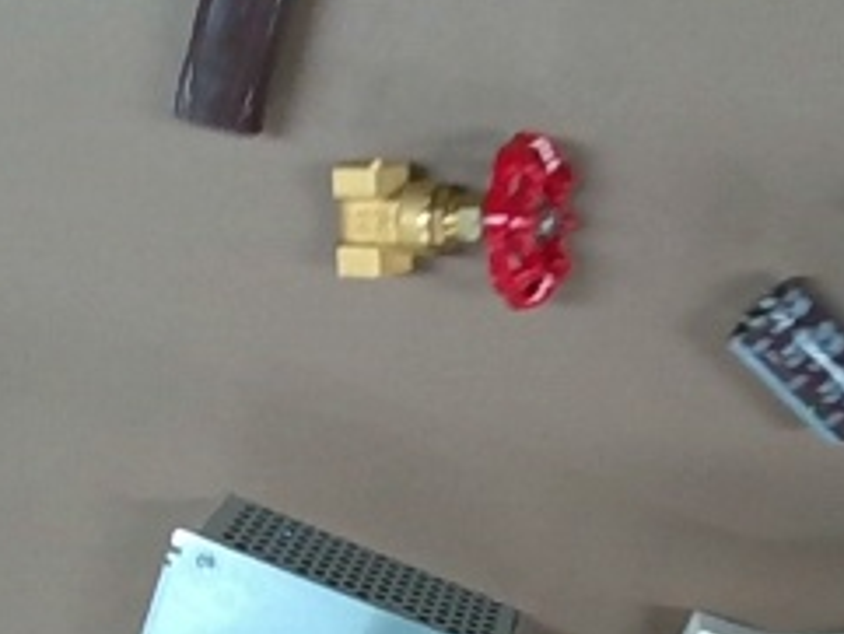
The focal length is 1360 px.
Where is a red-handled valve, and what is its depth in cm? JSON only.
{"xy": [534, 180], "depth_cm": 39.1}
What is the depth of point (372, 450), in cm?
45.8
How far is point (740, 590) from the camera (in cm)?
46.2
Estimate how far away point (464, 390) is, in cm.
45.0
